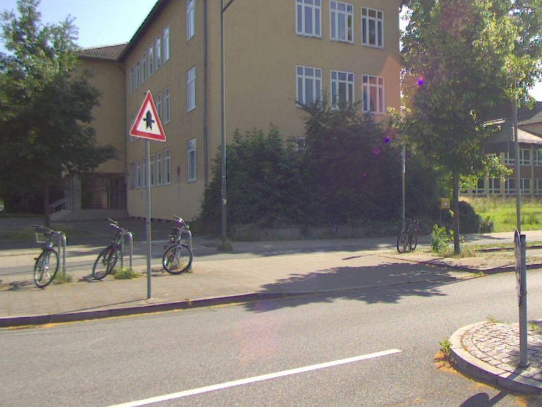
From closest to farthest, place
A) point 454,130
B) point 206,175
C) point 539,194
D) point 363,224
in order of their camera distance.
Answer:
1. point 454,130
2. point 363,224
3. point 206,175
4. point 539,194

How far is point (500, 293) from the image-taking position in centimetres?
804

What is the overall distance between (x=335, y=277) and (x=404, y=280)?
1.32 m

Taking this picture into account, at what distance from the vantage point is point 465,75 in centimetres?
1246

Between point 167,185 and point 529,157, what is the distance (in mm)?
50273

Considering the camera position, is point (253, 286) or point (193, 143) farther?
point (193, 143)

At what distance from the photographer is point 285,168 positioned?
21.2 meters

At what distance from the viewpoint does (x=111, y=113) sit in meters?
46.2

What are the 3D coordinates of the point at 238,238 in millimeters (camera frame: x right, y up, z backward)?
(-1041, -1141, -18772)

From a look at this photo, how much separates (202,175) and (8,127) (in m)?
8.07

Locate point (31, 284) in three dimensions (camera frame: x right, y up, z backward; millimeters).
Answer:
(-4106, -1350, -10139)

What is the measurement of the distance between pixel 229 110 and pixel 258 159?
5989mm

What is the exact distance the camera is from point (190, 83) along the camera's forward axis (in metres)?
28.4

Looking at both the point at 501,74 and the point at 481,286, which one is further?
the point at 501,74

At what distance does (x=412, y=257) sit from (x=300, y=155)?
398 inches

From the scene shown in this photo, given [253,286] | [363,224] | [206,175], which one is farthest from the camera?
[206,175]

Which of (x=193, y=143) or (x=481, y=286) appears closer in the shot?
(x=481, y=286)

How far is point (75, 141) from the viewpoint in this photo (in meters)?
25.7

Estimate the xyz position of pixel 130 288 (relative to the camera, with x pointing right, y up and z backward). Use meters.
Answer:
(-2.27, -1.34, -9.37)

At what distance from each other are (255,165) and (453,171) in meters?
9.65

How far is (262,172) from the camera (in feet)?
67.2

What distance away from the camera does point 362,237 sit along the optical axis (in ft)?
61.6

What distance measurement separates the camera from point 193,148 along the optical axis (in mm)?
28497
